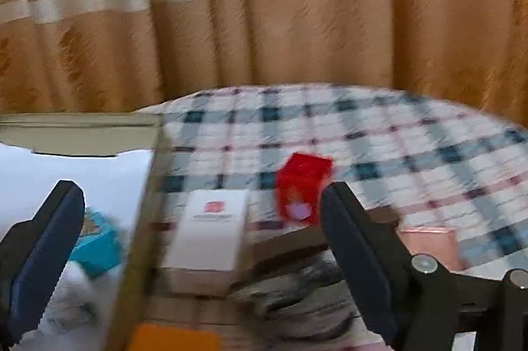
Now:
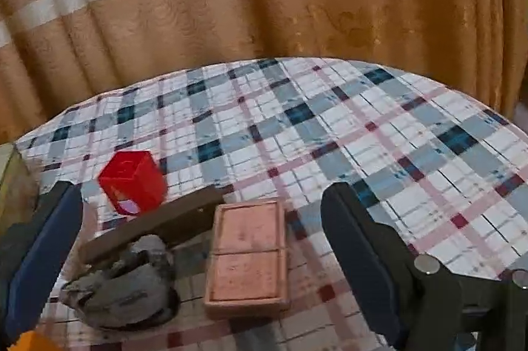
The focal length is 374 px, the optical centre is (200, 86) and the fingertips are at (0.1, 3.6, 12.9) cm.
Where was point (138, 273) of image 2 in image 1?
[344, 283]
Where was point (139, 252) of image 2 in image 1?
[331, 262]
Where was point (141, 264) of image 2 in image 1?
[341, 273]
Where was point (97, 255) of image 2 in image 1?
[273, 257]
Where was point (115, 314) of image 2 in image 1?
[310, 323]
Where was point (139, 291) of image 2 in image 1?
[341, 302]
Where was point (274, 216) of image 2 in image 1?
[448, 246]
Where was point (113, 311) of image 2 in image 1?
[310, 320]
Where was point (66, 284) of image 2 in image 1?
[237, 286]
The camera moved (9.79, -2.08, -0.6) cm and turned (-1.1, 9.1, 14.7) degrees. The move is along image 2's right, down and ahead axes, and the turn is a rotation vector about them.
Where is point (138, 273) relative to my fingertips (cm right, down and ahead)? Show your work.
Same point in image 1: (344, 283)
Lens distortion: too large to triangulate
Estimated depth ≈ 17.0 cm
Right of the camera ≈ -3.1 cm
Down from the camera ≈ 9.4 cm
From the fingertips = (right, down, depth) − fingertips = (-3.1, 9.4, 17.0) − (0.1, 3.6, 12.9) = (-3.2, 5.8, 4.1) cm
Would closing now pinch that exact spot? no
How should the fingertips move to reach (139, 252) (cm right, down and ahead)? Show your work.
Same point in image 1: (331, 262)
Lens distortion: too large to triangulate
Estimated depth ≈ 18.6 cm
Right of the camera ≈ -3.3 cm
Down from the camera ≈ 9.0 cm
From the fingertips = (right, down, depth) − fingertips = (-3.3, 9.0, 18.6) − (0.1, 3.6, 12.9) = (-3.4, 5.4, 5.7) cm
Would closing now pinch that exact spot? no
